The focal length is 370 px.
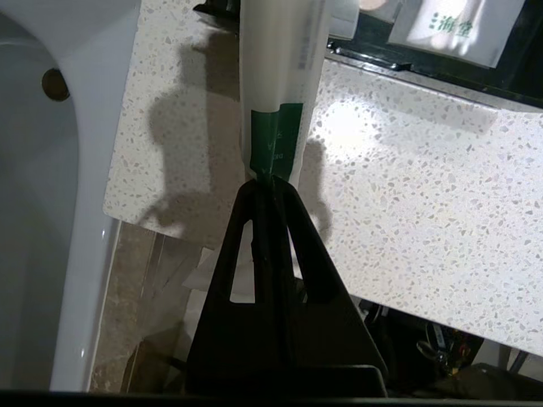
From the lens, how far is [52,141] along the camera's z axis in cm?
92.0

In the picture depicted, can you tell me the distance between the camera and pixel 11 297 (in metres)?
1.07

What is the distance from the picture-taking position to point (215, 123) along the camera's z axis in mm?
285

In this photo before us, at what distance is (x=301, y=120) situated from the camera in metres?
0.13

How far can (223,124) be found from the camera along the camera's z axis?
285 mm

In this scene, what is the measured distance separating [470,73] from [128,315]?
1.997 ft

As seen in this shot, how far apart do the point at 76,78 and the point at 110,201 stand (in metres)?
0.30

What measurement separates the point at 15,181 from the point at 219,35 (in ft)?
3.17

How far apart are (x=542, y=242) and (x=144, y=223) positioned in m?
0.31

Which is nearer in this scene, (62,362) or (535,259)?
(535,259)

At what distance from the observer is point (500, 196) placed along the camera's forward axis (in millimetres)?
286

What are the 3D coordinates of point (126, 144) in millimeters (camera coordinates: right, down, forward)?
(-119, -48, 293)

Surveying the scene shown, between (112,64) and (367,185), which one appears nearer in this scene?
(367,185)

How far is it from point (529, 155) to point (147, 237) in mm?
500

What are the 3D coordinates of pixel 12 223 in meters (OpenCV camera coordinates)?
(-0.753, 0.058, 0.997)

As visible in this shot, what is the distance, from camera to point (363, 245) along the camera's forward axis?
0.988 feet

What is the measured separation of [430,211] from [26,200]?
1.06 meters

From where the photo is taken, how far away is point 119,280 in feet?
1.99

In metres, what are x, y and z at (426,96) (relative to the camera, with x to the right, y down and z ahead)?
(0.108, -0.075, 0.272)

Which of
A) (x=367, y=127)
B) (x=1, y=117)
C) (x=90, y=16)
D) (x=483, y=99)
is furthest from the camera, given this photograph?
(x=1, y=117)

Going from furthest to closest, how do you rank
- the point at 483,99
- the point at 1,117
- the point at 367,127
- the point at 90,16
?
1. the point at 1,117
2. the point at 90,16
3. the point at 367,127
4. the point at 483,99

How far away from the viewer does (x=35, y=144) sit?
3.037 feet

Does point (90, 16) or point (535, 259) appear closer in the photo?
point (535, 259)
